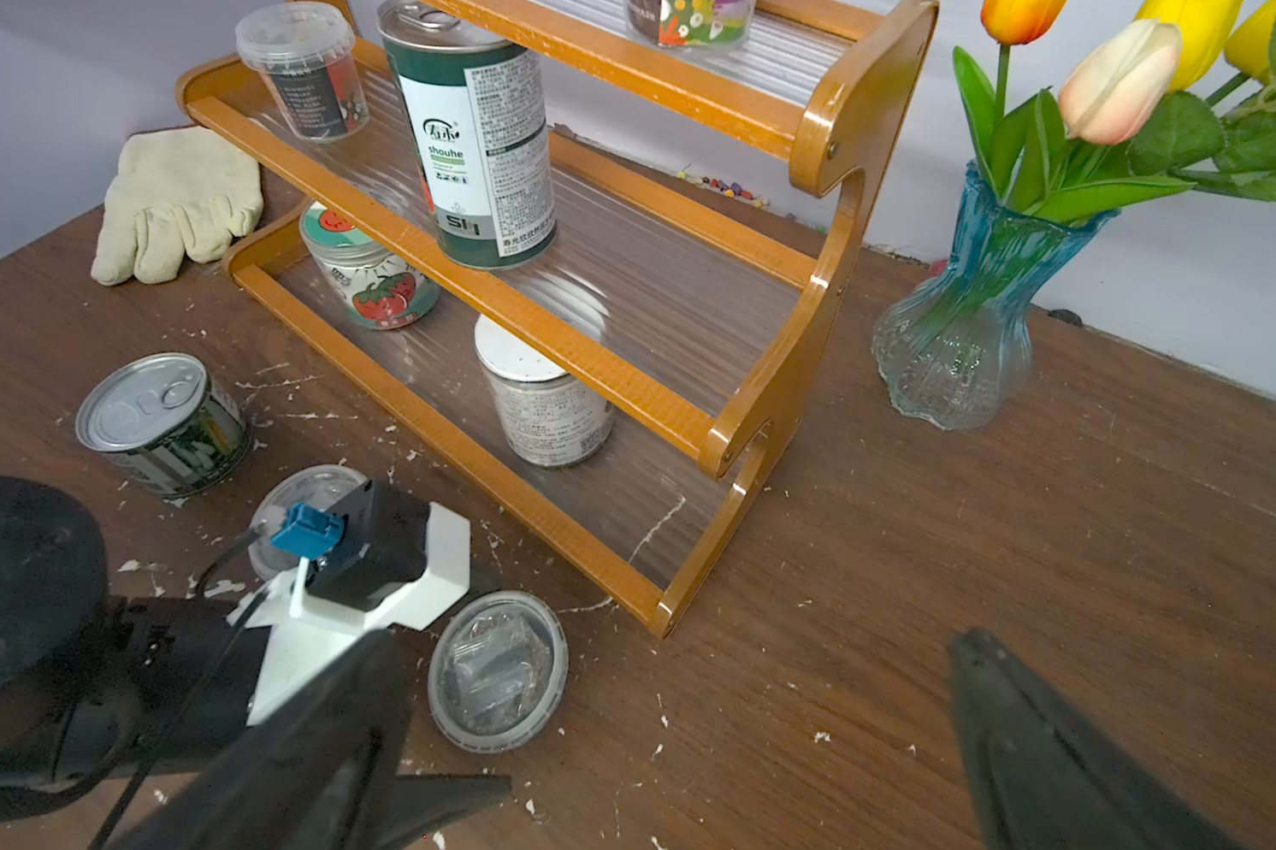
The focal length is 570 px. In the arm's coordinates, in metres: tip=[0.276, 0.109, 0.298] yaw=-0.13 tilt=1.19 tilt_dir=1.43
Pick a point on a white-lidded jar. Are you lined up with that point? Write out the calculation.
White-lidded jar: pixel (293, 38)
Spot straight below the gripper: (649, 821)
Gap right in the image ≈ -0.249 m
Gap up in the image ≈ 0.358 m
Image right, in the arm's axes = (cos(yaw), sin(yaw)) = (cos(-0.13), sin(-0.13)) = (0.992, -0.130)
Image up, in the arm's axes = (-sin(yaw), cos(yaw)) = (0.130, 0.992)
Move = gap right * image right + gap up * image up = -0.249 * (0.992, -0.130) + 0.358 * (0.130, 0.992) = (-0.200, 0.388) m
Target = tip + move = (0.276, 0.109) + (-0.200, 0.388) = (0.076, 0.497) m
Length of the move = sqrt((-0.200)^2 + 0.388^2) = 0.437 m
Lined up (within 0.02 m)? 0.437 >= 0.02, so no
